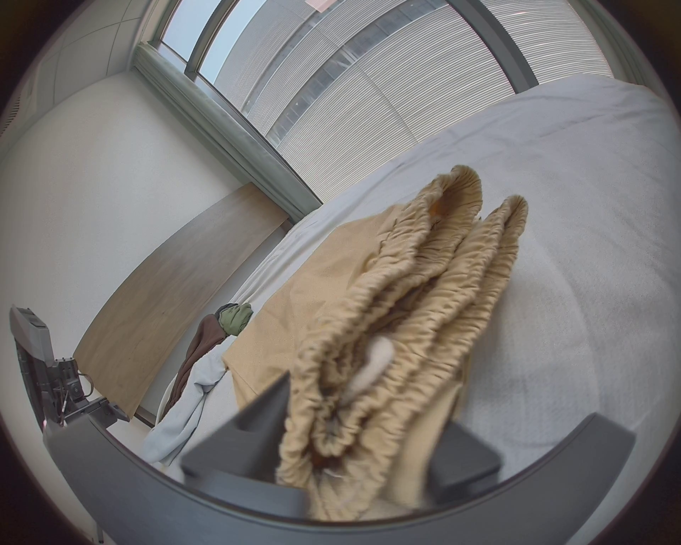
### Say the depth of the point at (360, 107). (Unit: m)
0.774 m

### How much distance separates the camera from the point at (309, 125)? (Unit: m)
0.918 m

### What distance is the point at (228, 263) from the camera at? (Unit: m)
0.927 m

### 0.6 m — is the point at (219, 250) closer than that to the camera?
No

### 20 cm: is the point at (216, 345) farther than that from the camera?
Yes

